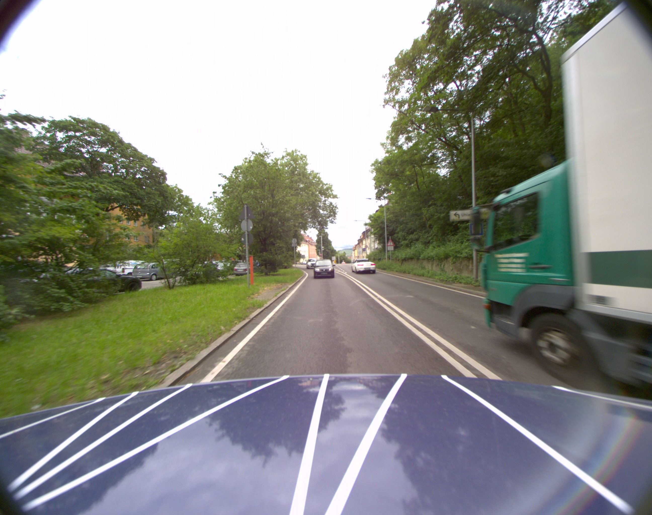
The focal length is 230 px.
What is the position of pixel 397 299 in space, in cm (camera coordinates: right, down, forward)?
(260, 147, 853)

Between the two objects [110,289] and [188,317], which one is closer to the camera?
[188,317]

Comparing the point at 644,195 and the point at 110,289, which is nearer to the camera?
the point at 644,195

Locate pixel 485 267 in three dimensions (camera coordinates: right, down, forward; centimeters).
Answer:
(749, 33, 1086)

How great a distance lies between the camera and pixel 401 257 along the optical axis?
2239cm

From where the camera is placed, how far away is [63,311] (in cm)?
604

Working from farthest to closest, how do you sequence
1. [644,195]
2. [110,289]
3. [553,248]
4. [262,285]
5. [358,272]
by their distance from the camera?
[358,272] → [262,285] → [110,289] → [553,248] → [644,195]

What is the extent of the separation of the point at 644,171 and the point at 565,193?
60cm

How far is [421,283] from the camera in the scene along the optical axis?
511 inches

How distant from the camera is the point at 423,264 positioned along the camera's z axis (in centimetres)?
1785

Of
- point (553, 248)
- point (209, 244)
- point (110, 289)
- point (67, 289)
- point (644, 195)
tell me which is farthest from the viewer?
point (209, 244)

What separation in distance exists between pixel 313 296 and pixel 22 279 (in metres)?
8.72

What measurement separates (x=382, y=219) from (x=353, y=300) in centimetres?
2244

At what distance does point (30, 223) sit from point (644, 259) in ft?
41.3

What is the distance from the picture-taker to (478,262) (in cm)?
1130

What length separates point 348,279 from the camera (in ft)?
54.9

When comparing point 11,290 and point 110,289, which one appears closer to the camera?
point 11,290

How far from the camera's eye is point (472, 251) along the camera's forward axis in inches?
473

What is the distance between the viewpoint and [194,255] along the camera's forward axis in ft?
45.5

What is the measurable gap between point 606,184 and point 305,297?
28.6 feet

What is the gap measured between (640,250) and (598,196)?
0.72 metres

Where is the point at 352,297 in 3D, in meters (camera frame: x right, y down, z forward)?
(1.00, 1.51, 9.23)

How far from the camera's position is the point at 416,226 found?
22218 mm
